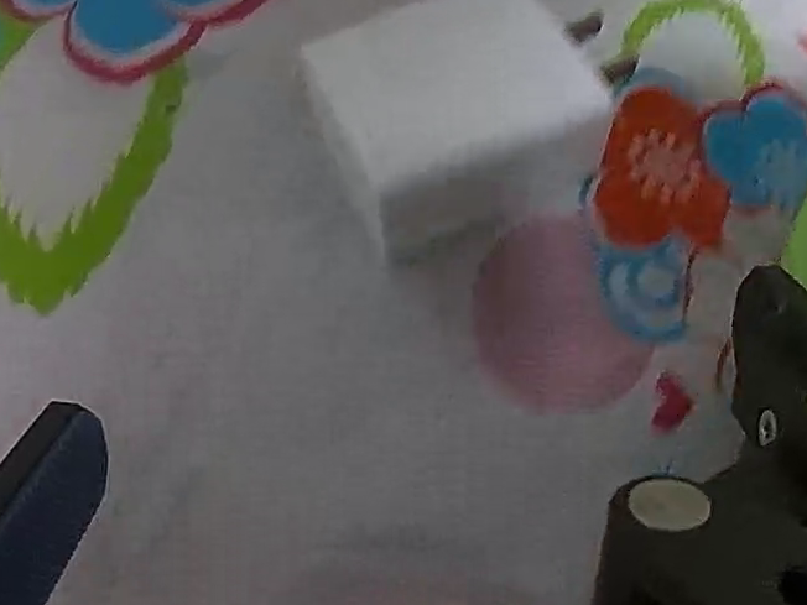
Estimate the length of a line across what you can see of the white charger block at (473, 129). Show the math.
True span ≈ 4.3 cm
Endpoints: (422, 0), (508, 217)
Span in pixels = √((508 - 422)² + (217 - 0)²) = 233 px
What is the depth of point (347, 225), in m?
0.14
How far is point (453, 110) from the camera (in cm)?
12.7
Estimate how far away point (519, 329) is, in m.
0.13
